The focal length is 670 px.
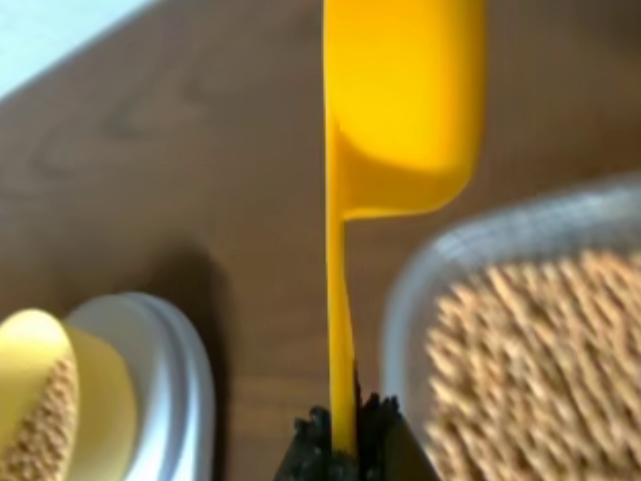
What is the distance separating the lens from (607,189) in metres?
0.194

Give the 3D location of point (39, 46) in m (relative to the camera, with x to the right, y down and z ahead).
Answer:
(-0.253, -0.176, 0.603)

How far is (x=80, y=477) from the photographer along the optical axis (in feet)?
1.043

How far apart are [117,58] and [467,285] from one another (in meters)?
0.426

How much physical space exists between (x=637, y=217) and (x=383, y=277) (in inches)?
5.82

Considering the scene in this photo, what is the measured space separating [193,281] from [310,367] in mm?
113

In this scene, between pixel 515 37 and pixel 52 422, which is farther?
pixel 52 422

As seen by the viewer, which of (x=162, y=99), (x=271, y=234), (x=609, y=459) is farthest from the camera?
(x=162, y=99)

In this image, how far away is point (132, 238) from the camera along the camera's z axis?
470mm

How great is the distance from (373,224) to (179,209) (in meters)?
0.161

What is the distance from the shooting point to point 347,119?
4.57 inches

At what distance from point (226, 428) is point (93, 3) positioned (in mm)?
376

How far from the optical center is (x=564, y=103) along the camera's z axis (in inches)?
11.49

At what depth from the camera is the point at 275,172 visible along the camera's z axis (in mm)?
396

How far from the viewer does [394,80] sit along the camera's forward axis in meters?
0.116

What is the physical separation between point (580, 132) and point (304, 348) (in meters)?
0.170

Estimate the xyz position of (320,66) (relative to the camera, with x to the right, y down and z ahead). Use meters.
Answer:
(0.000, -0.104, 0.397)

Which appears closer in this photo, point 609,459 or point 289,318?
point 609,459

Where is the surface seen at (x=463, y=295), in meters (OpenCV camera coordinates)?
(0.050, 0.019, 0.231)

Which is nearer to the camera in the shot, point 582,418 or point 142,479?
point 582,418

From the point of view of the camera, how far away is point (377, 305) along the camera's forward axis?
0.324 metres

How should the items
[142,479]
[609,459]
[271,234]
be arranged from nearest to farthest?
1. [609,459]
2. [142,479]
3. [271,234]

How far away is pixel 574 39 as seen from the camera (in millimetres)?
297
